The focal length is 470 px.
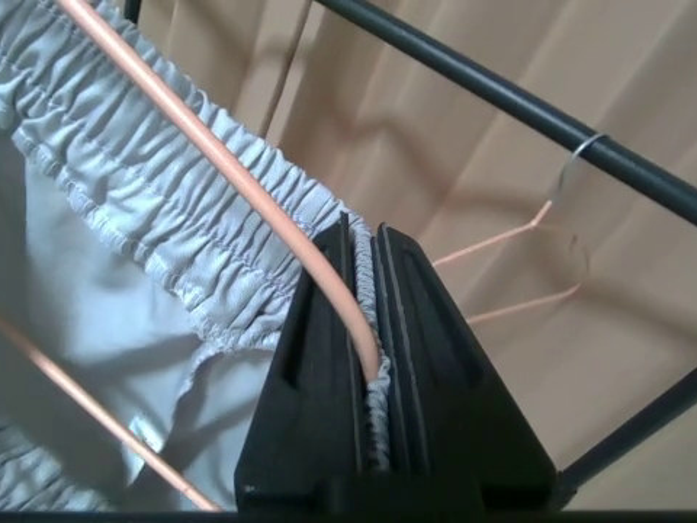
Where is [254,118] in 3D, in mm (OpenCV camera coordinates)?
(-144, -219, 718)

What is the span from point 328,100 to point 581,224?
14.19 inches

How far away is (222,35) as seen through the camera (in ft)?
2.10

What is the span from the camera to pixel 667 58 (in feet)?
1.55

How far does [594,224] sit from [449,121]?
213 millimetres

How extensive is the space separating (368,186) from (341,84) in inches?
5.67

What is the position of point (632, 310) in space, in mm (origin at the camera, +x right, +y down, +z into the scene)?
(350, 60, 597)

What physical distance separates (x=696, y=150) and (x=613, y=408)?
1.165 ft

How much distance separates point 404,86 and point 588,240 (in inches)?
11.62

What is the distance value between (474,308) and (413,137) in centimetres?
26.5

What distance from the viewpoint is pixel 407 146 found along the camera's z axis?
0.62 meters

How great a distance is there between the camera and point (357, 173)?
682 mm

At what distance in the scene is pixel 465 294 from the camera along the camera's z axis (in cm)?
70.0

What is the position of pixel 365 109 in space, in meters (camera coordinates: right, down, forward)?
(0.021, -0.202, 0.631)

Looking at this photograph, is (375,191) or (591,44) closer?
(591,44)

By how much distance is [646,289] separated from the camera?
57.9cm

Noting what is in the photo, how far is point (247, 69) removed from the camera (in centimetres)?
67.9

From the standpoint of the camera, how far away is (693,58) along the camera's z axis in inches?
18.27

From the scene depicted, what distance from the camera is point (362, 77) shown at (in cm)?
60.9
